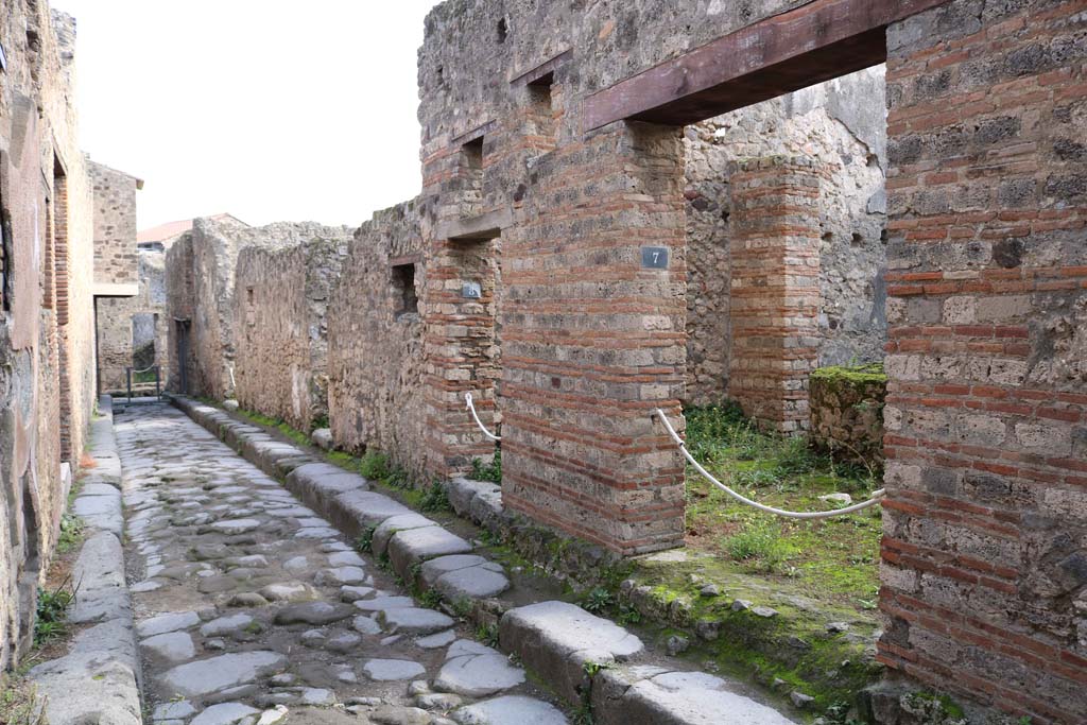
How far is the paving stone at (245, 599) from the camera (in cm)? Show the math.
Endpoints: (227, 601), (268, 601)
Real size ≈ 25.6 cm
Size in the image = 268 − 227 = 41 px
Focal length ≈ 830 px
Distance from the camera = focal length × real size ÷ size in the image = 830 × 25.6 ÷ 41 = 518.2 cm
